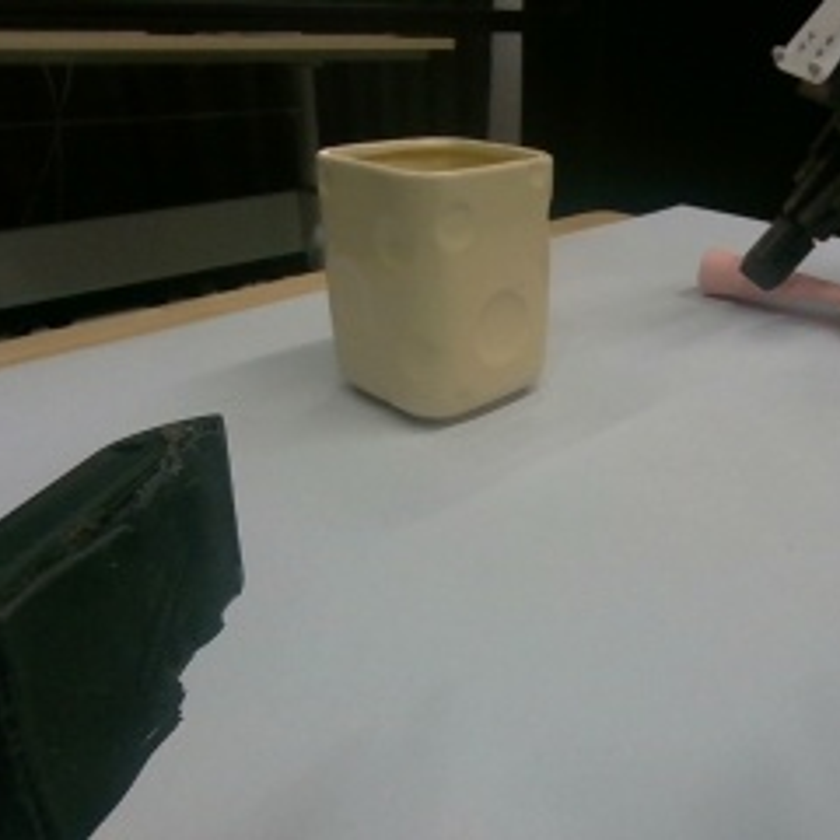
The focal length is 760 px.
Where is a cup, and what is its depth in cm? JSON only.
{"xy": [432, 201], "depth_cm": 28.7}
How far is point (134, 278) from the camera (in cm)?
165.3
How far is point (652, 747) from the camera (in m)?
0.193
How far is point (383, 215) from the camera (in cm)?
29.8
